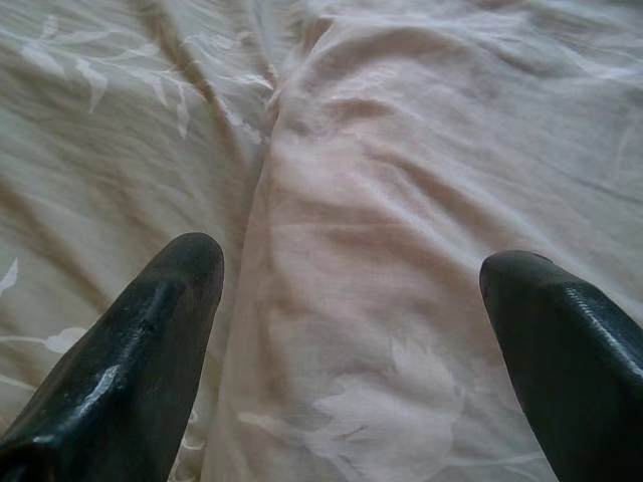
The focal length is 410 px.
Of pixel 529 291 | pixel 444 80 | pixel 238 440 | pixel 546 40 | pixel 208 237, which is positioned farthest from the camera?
pixel 546 40

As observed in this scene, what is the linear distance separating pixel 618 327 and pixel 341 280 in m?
0.12

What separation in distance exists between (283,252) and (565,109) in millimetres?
204

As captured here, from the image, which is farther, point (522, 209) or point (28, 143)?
point (28, 143)

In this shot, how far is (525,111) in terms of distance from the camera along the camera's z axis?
244 mm

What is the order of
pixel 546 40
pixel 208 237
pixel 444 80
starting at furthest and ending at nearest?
pixel 546 40
pixel 444 80
pixel 208 237

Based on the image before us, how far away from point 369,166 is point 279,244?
0.193ft

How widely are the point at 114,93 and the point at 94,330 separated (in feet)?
0.83

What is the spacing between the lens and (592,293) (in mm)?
71

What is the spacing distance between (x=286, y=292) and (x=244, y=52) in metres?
0.22

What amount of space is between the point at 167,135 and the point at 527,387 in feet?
0.84

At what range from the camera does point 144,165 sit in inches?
10.12

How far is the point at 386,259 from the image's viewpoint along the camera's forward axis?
182 mm

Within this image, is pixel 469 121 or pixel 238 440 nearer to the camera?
pixel 238 440

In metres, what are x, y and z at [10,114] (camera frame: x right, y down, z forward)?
(-0.189, -0.077, 0.244)

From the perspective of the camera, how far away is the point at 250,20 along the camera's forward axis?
336 millimetres

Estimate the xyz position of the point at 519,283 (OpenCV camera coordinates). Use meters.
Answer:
(0.040, 0.009, 0.083)

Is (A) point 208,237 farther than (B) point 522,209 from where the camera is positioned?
No

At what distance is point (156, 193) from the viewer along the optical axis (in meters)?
0.25

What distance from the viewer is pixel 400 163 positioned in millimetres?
203

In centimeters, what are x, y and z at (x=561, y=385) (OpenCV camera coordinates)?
(4.2, 2.5, 7.0)

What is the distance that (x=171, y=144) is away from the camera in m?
0.27

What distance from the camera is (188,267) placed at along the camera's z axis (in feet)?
0.27
